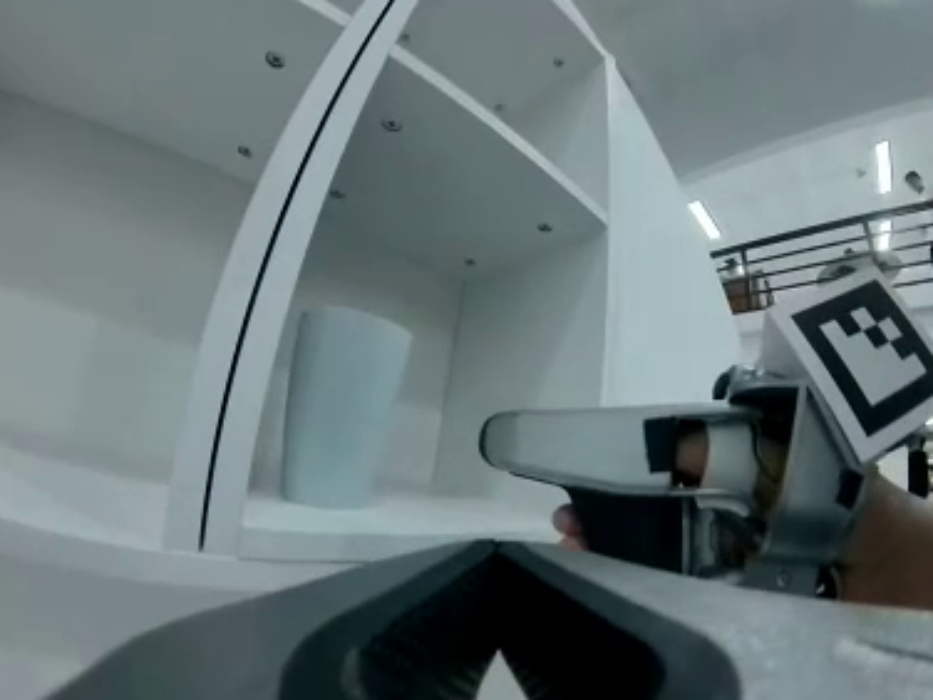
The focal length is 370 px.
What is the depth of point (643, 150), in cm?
112.3
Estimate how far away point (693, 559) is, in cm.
15.6
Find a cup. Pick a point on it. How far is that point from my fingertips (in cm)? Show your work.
Where the fingertips would meet: pixel (517, 525), depth ≈ 11.0 cm
Cup: pixel (348, 408), depth ≈ 21.9 cm
Forward = object depth − fingertip depth = 21.9 − 11.0 = 10.9 cm
Right of the fingertips ≈ -9.5 cm
Down from the fingertips ≈ -2.0 cm
Distance = √(forward² + right² + down²) = √(10.9² + (-9.5)² + (-2.0)²) = 14.6 cm
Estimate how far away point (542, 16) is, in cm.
38.6
